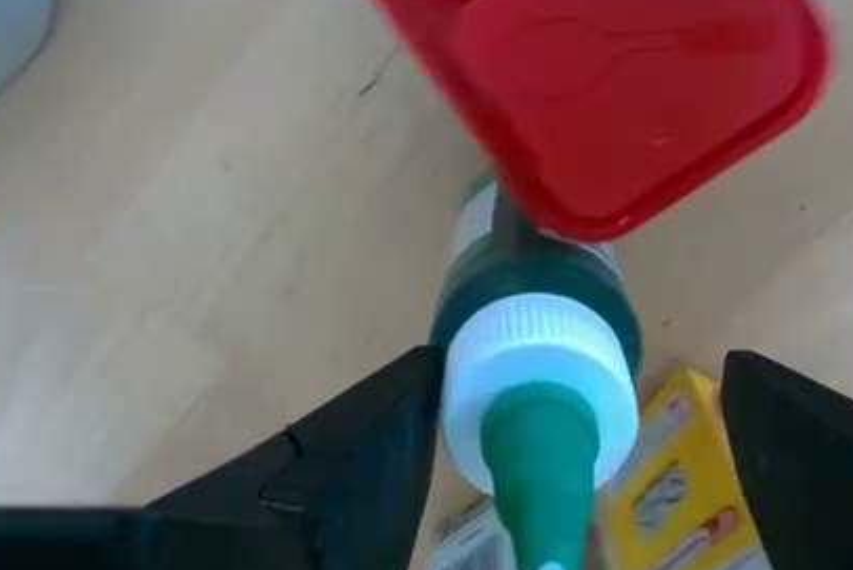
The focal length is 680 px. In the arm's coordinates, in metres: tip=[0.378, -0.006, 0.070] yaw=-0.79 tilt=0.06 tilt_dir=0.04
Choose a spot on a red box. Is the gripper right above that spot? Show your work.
Red box: pixel (574, 43)
Where the gripper would land: (579, 378)
Error right in the image: about -0.002 m
Error up in the image: about 0.052 m
Image right, in the arm's axes = (cos(yaw), sin(yaw)) = (cos(-0.79), sin(-0.79)) = (0.704, -0.710)
Image up, in the arm's axes = (-sin(yaw), cos(yaw)) = (0.710, 0.704)
Move = error right * image right + error up * image up = -0.002 * (0.704, -0.710) + 0.052 * (0.710, 0.704) = (0.036, 0.038) m
Target = tip + move = (0.378, -0.006) + (0.036, 0.038) = (0.414, 0.032) m
Length of the move = sqrt(0.036^2 + 0.038^2) = 0.052 m
Lined up (within 0.02 m)? 0.052 >= 0.02, so no
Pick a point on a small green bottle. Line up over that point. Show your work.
Small green bottle: pixel (532, 320)
Where the gripper would land: (579, 378)
Error right in the image: about -0.009 m
Error up in the image: about 0.017 m
Image right, in the arm's axes = (cos(yaw), sin(yaw)) = (cos(-0.79), sin(-0.79)) = (0.704, -0.710)
Image up, in the arm's axes = (-sin(yaw), cos(yaw)) = (0.710, 0.704)
Move = error right * image right + error up * image up = -0.009 * (0.704, -0.710) + 0.017 * (0.710, 0.704) = (0.006, 0.018) m
Target = tip + move = (0.378, -0.006) + (0.006, 0.018) = (0.384, 0.012) m
Length of the move = sqrt(0.006^2 + 0.018^2) = 0.019 m
Lined up already (within 0.02 m)? 0.019 < 0.02, so yes
